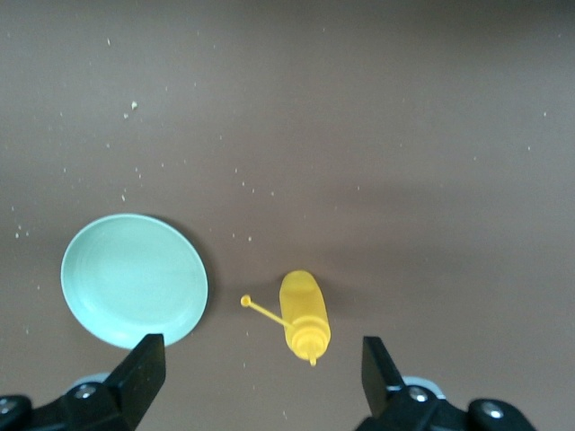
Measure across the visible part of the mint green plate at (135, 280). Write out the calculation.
Physical size ≈ 19.7 cm
Opposite edges: (62, 287), (205, 273)
Size in pixels = √((205 - 62)² + (287 - 273)²) = 144 px
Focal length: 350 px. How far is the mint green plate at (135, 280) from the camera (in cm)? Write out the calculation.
Distance from the camera = focal length × physical size / size in pixels = 350 × 19.7 / 144 = 47.9 cm
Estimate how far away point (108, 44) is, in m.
0.426
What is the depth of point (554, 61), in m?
0.440
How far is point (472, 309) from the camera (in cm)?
51.5
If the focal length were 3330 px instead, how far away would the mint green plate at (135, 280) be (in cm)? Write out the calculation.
Distance from the camera = focal length × physical size / size in pixels = 3330 × 19.7 / 144 = 455.6 cm
